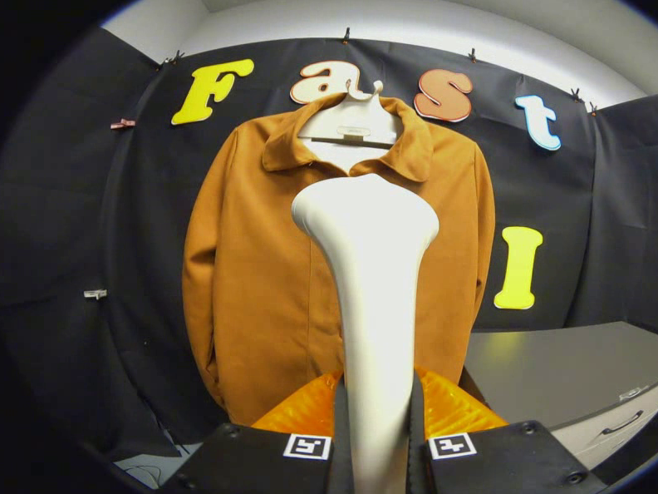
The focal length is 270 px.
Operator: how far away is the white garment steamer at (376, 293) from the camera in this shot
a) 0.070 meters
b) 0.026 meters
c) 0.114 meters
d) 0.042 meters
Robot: c
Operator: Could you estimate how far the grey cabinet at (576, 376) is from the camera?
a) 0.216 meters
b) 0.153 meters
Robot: a
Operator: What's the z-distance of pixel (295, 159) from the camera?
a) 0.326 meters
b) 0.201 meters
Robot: a
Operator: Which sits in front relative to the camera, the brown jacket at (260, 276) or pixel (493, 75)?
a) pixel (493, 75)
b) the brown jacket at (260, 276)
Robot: b
